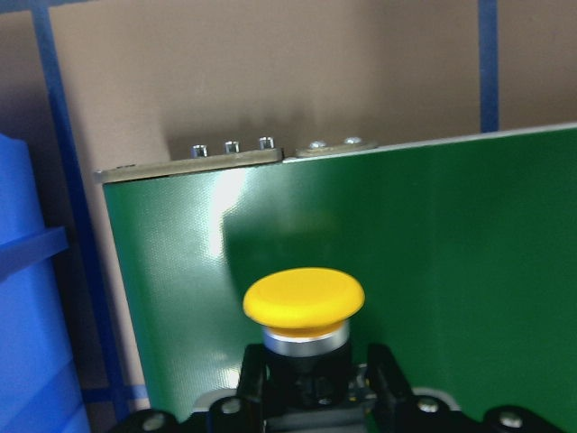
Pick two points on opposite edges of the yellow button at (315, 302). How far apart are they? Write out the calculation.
Actual size ≈ 4.1 cm
Opposite edges: (243, 302), (363, 302)
Apparent size = 363 − 243 = 120 px
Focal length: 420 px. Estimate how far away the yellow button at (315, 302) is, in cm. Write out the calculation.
Depth = focal length × actual size / apparent size = 420 × 4.1 / 120 = 14.3 cm
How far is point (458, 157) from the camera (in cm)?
17.0
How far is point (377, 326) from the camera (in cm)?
18.6
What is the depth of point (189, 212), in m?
0.18
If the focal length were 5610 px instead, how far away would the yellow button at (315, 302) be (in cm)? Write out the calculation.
Depth = focal length × actual size / apparent size = 5610 × 4.1 / 120 = 191.7 cm
